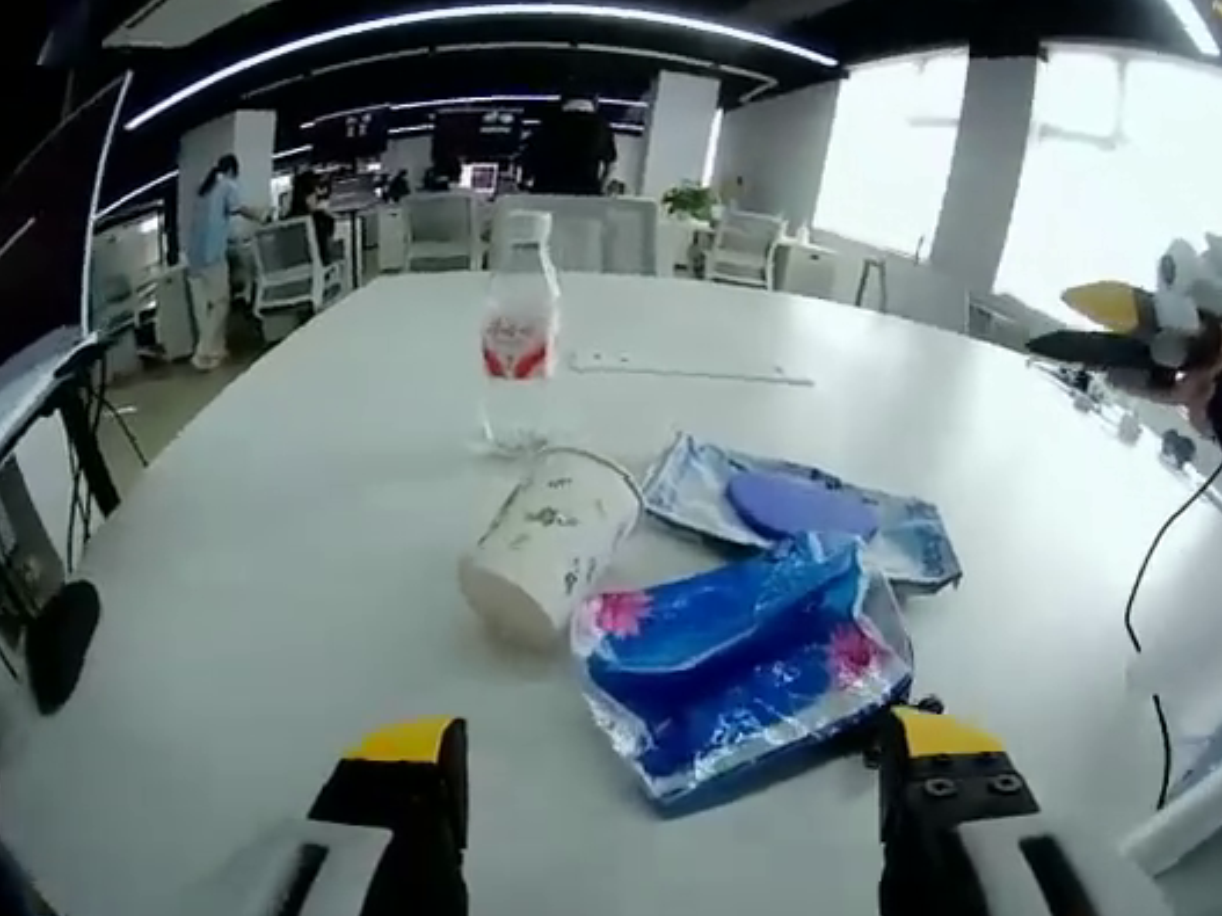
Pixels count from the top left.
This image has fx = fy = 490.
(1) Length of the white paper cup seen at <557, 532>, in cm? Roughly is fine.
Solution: Roughly 10 cm at its longest.
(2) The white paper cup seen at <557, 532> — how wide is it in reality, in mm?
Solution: It's about 54 mm across.
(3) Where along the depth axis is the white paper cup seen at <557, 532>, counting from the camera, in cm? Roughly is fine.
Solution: It's roughly 21 cm from the lens.
